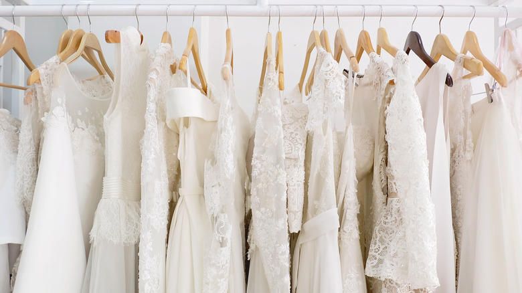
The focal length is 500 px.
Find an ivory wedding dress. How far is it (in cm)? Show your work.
Position in the image: (192, 196)
Edge pixels: (186, 290), (188, 71)
Apparent size = √((188 - 186)² + (290 - 71)²) = 219 px
Actual size ≈ 49.7 cm
Depth = focal length × actual size / apparent size = 500 × 49.7 / 219 = 113.5 cm
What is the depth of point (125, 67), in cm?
119.7
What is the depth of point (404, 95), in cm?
105.8
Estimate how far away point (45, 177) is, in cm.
109.5
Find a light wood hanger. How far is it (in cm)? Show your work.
Position in the image: (480, 55)
Edge pixels: (466, 32), (502, 87)
Apparent size = √((502 - 466)² + (87 - 32)²) = 66 px
Actual size ≈ 16.6 cm
Depth = focal length × actual size / apparent size = 500 × 16.6 / 66 = 125.8 cm
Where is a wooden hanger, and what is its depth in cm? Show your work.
Position in the image: (420, 49)
Edge pixels: (414, 5), (448, 85)
Apparent size = √((448 - 414)² + (85 - 5)²) = 87 px
Actual size ≈ 21.2 cm
Depth = focal length × actual size / apparent size = 500 × 21.2 / 87 = 121.8 cm
